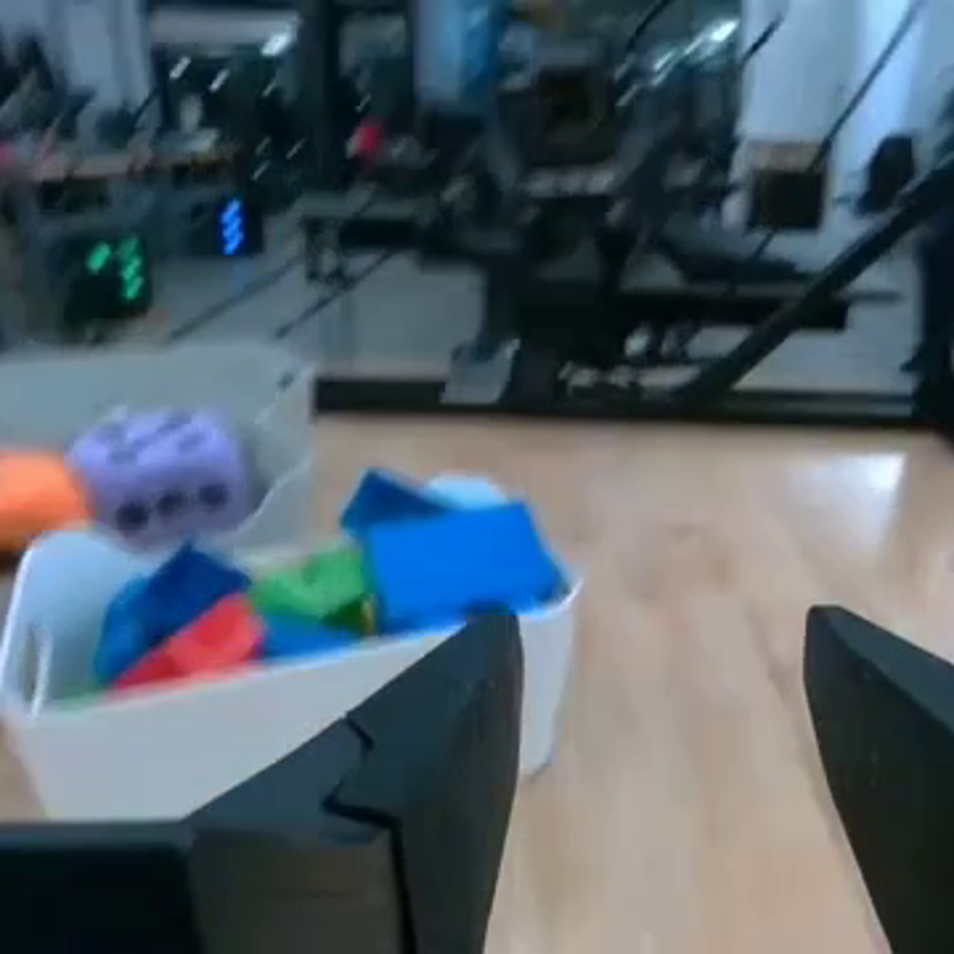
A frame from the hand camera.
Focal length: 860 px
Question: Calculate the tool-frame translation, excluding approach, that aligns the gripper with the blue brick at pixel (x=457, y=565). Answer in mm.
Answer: Left 56 millimeters and down 81 millimeters.

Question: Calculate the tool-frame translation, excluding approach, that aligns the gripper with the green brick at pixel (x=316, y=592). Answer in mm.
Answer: Left 114 millimeters and down 100 millimeters.

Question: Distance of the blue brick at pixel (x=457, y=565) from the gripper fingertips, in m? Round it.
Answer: ~0.22 meters.

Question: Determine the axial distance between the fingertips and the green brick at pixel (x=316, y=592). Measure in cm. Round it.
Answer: ~21 centimeters.

